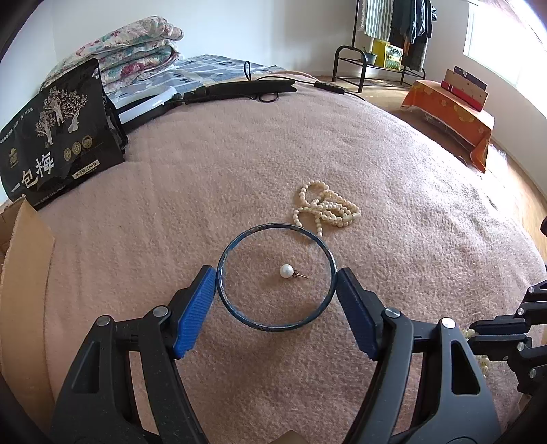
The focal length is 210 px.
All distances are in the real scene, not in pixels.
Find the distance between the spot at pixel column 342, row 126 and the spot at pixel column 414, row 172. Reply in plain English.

From the spot at pixel column 342, row 126 to the spot at pixel column 414, row 172 it is 0.118 meters.

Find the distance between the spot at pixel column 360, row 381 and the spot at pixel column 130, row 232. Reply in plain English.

From the spot at pixel column 360, row 381 to the spot at pixel column 130, row 232 it is 0.199 meters.

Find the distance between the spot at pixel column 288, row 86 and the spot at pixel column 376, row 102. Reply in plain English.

From the spot at pixel column 288, row 86 to the spot at pixel column 376, row 102 it is 1.353 meters.

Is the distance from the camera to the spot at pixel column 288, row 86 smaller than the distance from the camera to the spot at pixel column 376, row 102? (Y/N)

Y

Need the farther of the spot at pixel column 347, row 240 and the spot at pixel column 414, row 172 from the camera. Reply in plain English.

Depth comparison of the spot at pixel column 347, row 240 and the spot at pixel column 414, row 172: the farther is the spot at pixel column 414, row 172.

